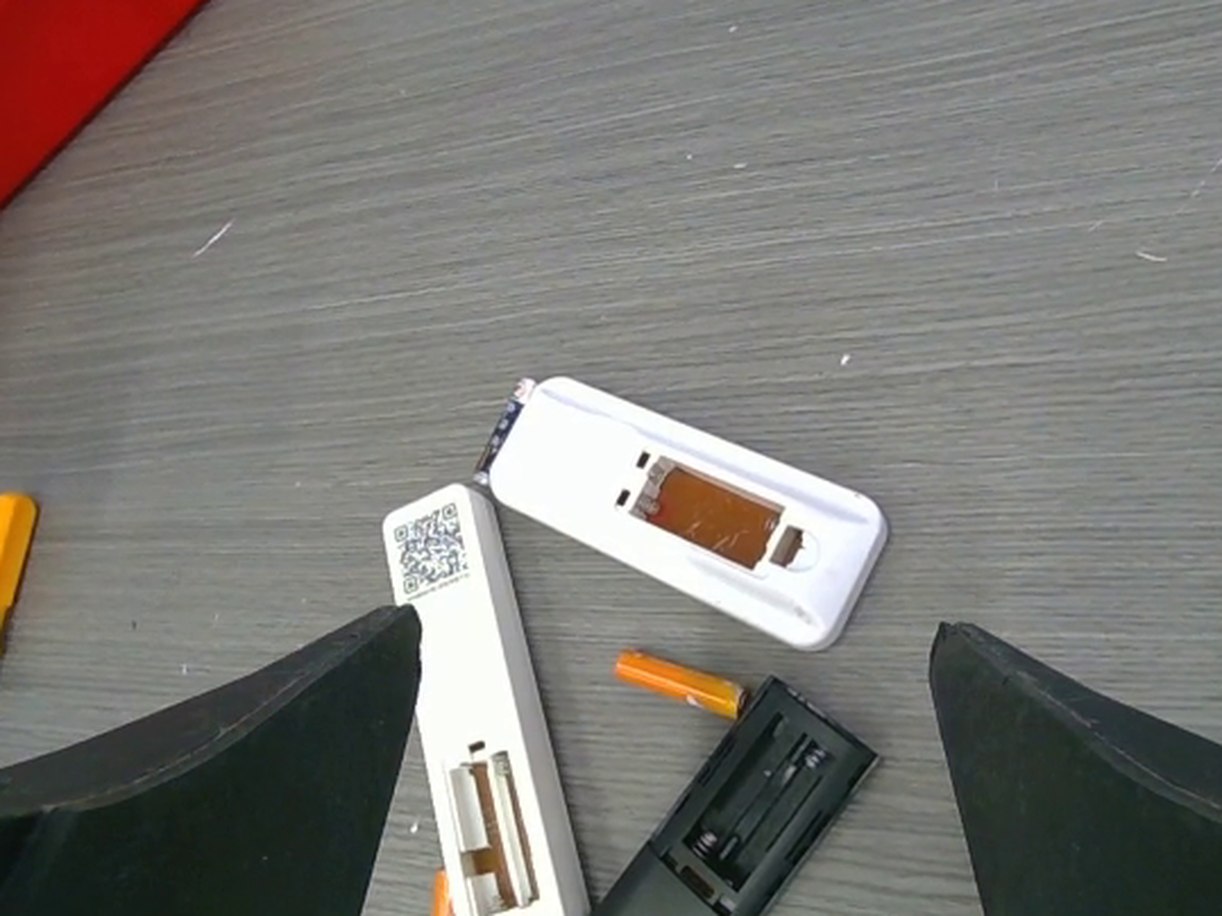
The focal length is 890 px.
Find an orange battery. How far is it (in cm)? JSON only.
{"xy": [713, 692], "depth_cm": 26.4}
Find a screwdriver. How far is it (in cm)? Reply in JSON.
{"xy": [7, 531], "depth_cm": 38.5}
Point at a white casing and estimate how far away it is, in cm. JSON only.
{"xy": [481, 690], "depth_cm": 27.8}
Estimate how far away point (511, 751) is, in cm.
27.0
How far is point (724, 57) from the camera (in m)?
0.340
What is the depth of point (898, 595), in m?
0.264
